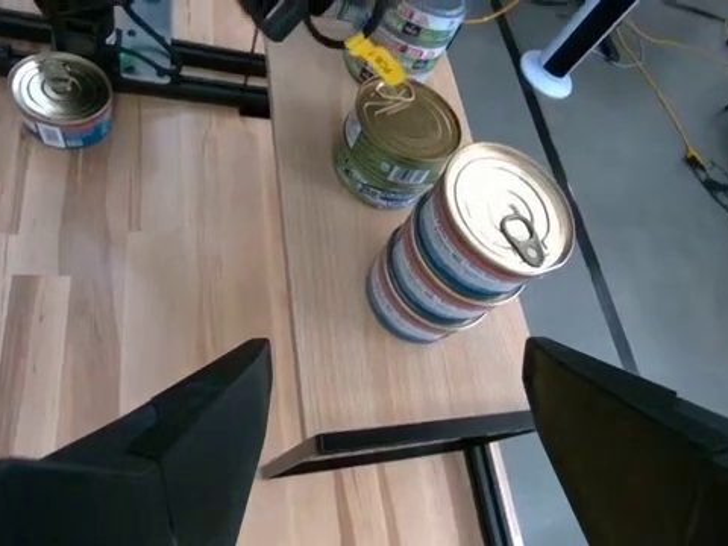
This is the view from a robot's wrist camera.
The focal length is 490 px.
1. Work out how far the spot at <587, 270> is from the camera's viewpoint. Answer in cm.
It's roughly 196.0 cm from the lens.
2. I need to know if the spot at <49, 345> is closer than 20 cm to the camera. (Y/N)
N
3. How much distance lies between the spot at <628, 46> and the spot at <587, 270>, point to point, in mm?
Roughly 1772 mm.
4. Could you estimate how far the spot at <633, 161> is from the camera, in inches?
95.0 in, roughly.
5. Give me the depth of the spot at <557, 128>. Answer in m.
Estimated at 2.308 m.
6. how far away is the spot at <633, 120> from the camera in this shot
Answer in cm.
Roughly 257.2 cm.
